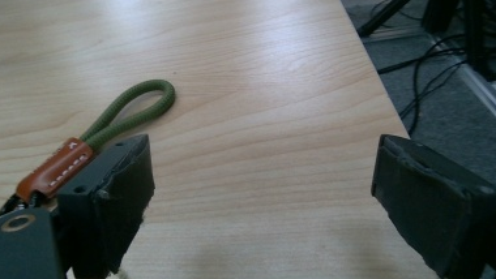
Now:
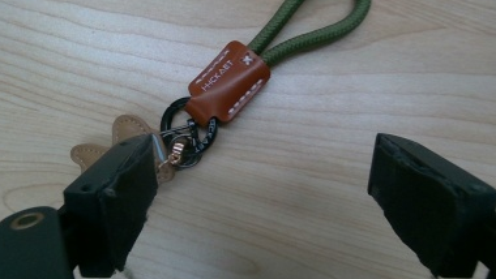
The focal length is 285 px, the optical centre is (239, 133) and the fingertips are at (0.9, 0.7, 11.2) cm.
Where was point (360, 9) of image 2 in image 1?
[165, 97]
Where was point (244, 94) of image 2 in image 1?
[67, 168]
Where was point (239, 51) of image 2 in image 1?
[69, 142]
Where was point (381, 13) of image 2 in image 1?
[187, 97]
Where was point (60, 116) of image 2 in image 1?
out of view
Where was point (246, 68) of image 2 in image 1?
[69, 150]
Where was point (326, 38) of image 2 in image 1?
[140, 118]
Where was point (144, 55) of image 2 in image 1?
[5, 171]
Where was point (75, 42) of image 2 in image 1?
out of view
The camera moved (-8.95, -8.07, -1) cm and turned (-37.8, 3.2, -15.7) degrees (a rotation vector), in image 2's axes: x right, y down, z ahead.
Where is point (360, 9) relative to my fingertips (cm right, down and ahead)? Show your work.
Same point in image 1: (165, 97)
Lens distortion: small
With the camera's turn undone = (165, 97) rotated by (37.8, -3.2, 15.7) degrees = (163, -189)
Parallax in y = -189 - 9 = -198 px
Pixels from centre = -189 - 133 = -322 px
Depth = (focal length * move down - pixels from centre * move ahead) / parallax = (285 * (-8.07) - (-322) * (-1)) / (-198) = (-2299.95 - 322) / (-198) = -2621.95 / (-198) = 13.2 cm
Right of the camera = (x - centre x) * depth / focal length = (360 - 239) * 13.2 / 285 = 5.6 cm
Down from the camera = (y - centre y) * depth / focal length = (9 - 133) * 13.2 / 285 = -5.7 cm
From the fingertips = (right, down, depth) - fingertips = (5.6, -5.7, 13.2) - (0.9, 0.7, 11.2) = (4.7, -6.4, 2.0) cm
Between the fingers? no
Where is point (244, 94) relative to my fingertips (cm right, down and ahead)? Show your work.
Same point in image 1: (67, 168)
Lens distortion: small
With the camera's turn undone = (67, 168) rotated by (37.8, -3.2, 15.7) degrees = (28, -108)
Parallax in x = 28 - 244 = -216 px
Pixels from centre = 28 - 239 = -211 px
Depth = (focal length * move right - pixels from centre * move ahead) / parallax = (285 * (-8.95) - (-211) * (-1)) / (-216) = (-2550.75 - 211) / (-216) = -2761.75 / (-216) = 12.8 cm
Right of the camera = (x - centre x) * depth / focal length = (244 - 239) * 12.8 / 285 = 0.2 cm
Down from the camera = (y - centre y) * depth / focal length = (94 - 133) * 12.8 / 285 = -1.8 cm
From the fingertips = (right, down, depth) - fingertips = (0.2, -1.8, 12.8) - (0.9, 0.7, 11.2) = (-0.7, -2.5, 1.6) cm
Between the fingers? no
